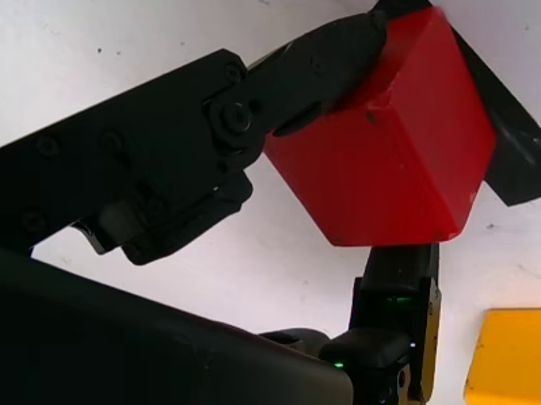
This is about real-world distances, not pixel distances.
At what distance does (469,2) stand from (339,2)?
0.128 ft

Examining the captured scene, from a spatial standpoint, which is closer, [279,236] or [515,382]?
[515,382]

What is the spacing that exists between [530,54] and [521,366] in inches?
5.32

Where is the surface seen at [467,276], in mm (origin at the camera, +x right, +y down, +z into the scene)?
(89, 34, 235)

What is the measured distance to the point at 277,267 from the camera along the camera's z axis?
0.299 m

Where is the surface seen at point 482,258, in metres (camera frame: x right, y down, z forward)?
(0.091, 0.024, 0.221)

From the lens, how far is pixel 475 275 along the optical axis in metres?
0.232

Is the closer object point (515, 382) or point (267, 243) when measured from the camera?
point (515, 382)

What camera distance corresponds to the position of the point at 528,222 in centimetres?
19.5

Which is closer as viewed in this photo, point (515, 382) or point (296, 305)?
point (515, 382)

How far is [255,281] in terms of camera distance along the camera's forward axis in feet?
1.068

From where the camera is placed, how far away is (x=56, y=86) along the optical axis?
271 millimetres

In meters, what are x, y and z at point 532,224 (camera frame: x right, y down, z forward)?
(0.099, 0.008, 0.194)

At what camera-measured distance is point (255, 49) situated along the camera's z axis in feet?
0.633

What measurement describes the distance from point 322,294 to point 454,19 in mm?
182

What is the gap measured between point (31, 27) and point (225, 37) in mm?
104

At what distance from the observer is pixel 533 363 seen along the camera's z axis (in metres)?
0.213

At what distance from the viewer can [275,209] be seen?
0.856ft

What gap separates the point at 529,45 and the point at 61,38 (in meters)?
0.191

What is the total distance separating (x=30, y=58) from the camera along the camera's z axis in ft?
0.870

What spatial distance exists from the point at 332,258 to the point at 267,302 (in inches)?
3.44
